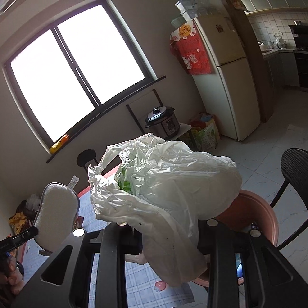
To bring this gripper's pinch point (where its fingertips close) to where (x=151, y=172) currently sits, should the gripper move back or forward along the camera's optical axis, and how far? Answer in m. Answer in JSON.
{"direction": "back", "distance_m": 0.036}

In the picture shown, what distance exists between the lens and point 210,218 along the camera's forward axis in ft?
0.26

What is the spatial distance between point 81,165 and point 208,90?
4.923ft

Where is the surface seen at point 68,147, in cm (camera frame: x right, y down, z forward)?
(-89.2, -7.4, 132.3)

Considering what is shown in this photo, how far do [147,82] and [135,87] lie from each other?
15.8 cm

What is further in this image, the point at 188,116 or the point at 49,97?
the point at 188,116

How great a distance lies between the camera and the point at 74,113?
1.39m

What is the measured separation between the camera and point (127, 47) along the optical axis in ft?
4.47

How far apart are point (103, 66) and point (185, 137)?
1.24 metres

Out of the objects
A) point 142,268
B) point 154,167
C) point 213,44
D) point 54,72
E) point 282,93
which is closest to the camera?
point 154,167

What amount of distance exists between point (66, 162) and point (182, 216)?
1.60m

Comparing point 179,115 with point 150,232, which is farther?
point 179,115

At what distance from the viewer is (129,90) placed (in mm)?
1540

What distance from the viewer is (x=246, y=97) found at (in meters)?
1.21

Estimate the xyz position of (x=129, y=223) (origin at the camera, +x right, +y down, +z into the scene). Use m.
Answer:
(-0.015, 0.039, 0.074)

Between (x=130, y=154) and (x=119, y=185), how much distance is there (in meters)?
0.03

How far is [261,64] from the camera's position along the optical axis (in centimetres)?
110.5

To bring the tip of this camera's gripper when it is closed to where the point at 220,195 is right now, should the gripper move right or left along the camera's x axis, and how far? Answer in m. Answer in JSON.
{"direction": "right", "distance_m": 0.029}

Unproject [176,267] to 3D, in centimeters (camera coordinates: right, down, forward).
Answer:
(1.1, 6.7, 6.6)

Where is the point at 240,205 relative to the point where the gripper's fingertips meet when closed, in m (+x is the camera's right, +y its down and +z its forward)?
(0.224, 0.101, 0.206)

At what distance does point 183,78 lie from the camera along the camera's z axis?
1.54 metres

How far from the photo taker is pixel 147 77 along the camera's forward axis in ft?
5.13

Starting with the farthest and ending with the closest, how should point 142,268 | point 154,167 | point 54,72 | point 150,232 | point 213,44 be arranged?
point 54,72, point 213,44, point 142,268, point 154,167, point 150,232

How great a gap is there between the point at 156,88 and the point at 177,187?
1596 mm

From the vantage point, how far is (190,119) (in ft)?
5.76

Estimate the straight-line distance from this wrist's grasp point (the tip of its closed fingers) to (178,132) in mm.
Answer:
1253

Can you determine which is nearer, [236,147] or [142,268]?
[142,268]
